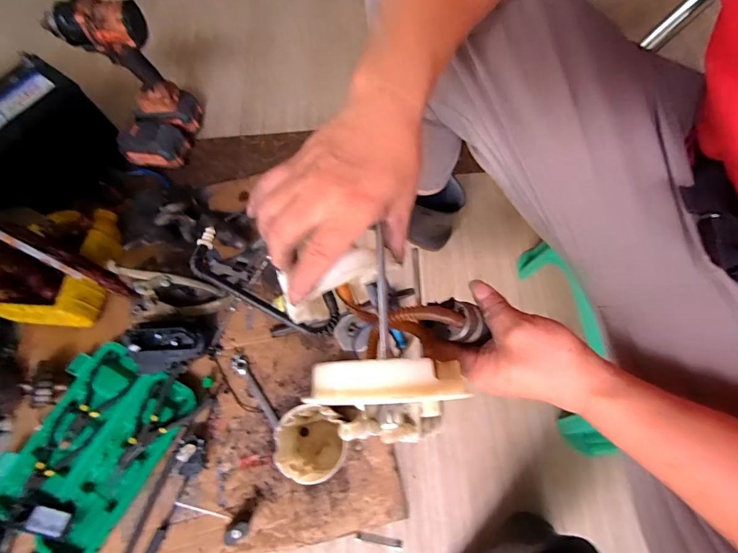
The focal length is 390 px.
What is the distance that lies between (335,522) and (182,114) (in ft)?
2.82

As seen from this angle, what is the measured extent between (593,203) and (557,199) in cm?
2.9

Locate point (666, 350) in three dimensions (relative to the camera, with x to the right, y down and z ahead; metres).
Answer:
(0.233, 0.058, 0.304)

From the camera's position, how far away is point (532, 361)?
272 millimetres

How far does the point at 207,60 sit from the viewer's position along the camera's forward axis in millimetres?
968

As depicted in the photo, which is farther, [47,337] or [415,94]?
[47,337]

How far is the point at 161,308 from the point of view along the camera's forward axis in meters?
0.71

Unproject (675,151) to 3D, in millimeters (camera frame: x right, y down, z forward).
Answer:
(257, -105, 325)

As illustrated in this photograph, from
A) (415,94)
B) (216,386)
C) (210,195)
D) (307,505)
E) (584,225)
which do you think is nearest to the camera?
(415,94)

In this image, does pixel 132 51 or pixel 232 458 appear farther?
pixel 132 51

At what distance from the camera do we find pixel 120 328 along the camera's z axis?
727 millimetres

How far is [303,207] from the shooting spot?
0.870 feet

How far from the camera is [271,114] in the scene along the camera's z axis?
96.1 centimetres

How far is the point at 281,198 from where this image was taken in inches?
10.65

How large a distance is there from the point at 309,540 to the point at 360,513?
0.09m

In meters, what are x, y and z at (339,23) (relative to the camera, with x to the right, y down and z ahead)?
(-0.076, -0.640, 0.980)

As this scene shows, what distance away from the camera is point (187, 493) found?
0.63m

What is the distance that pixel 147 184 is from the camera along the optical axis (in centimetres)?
88.8

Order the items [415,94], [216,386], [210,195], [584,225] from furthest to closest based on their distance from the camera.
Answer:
[210,195]
[216,386]
[584,225]
[415,94]

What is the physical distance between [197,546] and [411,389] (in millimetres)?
580

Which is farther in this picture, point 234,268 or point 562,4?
point 234,268

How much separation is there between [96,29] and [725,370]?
954 millimetres

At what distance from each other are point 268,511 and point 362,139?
59.7 cm
